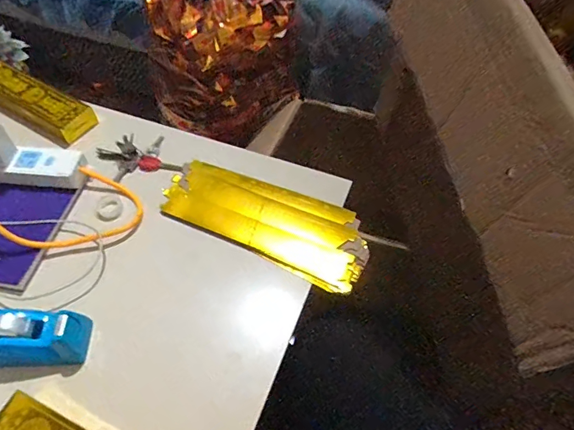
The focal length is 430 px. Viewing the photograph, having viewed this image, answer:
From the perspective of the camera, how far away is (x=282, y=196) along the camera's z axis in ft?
2.114

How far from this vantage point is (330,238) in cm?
60.1

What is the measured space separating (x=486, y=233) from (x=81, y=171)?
56.9 centimetres

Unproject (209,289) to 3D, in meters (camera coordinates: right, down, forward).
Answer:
(-0.103, 0.098, 0.557)

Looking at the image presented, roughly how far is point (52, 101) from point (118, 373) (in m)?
0.495

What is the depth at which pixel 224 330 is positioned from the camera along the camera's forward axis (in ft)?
1.773

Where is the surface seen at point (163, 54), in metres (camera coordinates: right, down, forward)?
(-0.279, -0.362, 0.954)

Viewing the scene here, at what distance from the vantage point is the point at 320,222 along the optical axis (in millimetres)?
607

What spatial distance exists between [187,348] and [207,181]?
0.848 feet

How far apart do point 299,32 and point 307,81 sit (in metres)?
0.137

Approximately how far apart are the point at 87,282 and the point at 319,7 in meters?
0.957

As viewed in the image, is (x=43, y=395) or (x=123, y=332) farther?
(x=123, y=332)

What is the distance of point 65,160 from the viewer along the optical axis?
63.7 centimetres

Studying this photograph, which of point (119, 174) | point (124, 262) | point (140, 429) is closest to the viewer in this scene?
point (140, 429)

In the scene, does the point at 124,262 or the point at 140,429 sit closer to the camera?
the point at 140,429

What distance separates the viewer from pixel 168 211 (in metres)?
0.627

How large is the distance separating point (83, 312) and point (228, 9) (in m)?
0.673

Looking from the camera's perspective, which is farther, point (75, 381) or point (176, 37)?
point (176, 37)

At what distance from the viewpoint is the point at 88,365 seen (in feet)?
1.616

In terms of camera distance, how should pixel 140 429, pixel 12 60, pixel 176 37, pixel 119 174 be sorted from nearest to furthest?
pixel 140 429 < pixel 119 174 < pixel 176 37 < pixel 12 60

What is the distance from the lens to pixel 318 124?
101.1 cm

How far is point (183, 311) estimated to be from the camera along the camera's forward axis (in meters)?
0.541

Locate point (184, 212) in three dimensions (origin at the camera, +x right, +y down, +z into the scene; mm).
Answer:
(-153, -4, 631)
